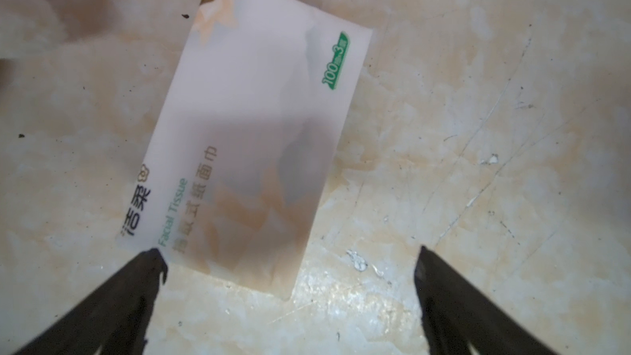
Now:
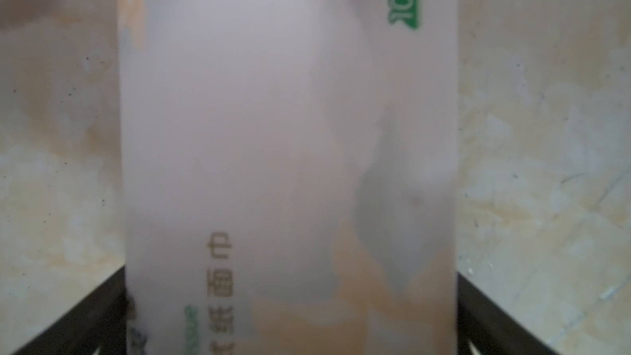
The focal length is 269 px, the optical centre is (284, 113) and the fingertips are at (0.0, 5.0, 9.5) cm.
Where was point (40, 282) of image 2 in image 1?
[100, 232]
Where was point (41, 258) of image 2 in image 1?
[102, 213]
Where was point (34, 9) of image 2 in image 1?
[101, 28]
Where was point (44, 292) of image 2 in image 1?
[103, 239]
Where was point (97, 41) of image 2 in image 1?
[153, 53]
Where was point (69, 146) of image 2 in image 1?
[129, 128]
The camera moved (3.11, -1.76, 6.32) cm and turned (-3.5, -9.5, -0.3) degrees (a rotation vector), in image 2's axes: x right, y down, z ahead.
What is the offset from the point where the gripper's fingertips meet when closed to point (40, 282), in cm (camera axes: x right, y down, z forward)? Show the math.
Match in image 1: (100, 232)
Lens distortion: small
Corrected for the turn = (100, 232) rotated by (3.5, 9.5, 0.3) degrees = (162, 203)
Shift in x = 162 - 40 = 122 px
Pixels from centre = 162 - 284 = -122 px
Depth = (focal length * move right - pixels from centre * move ahead) / shift = (269 * 3.11 - (-122) * 6.32) / 122 = (836.59 - (-771.04)) / 122 = 1607.63 / 122 = 13.2 cm
Right of the camera ~ -12.0 cm
Down from the camera ~ 7.8 cm
From the fingertips = (right, down, depth) - fingertips = (-12.0, 7.8, 13.2) - (0.0, 5.0, 9.5) = (-12.0, 2.8, 3.7) cm
Between the fingers? no
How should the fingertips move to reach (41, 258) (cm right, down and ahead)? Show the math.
Match in image 1: (102, 213)
Lens distortion: small
Corrected for the turn = (102, 213) rotated by (3.5, 9.5, 0.3) degrees = (163, 186)
Shift in x = 163 - 41 = 122 px
Pixels from centre = 163 - 284 = -121 px
Depth = (focal length * move right - pixels from centre * move ahead) / shift = (269 * 3.11 - (-121) * 6.32) / 122 = (836.59 - (-764.72)) / 122 = 1601.31 / 122 = 13.1 cm
Right of the camera ~ -11.9 cm
Down from the camera ~ 6.7 cm
From the fingertips = (right, down, depth) - fingertips = (-11.9, 6.7, 13.1) - (0.0, 5.0, 9.5) = (-11.9, 1.7, 3.6) cm
Between the fingers? no
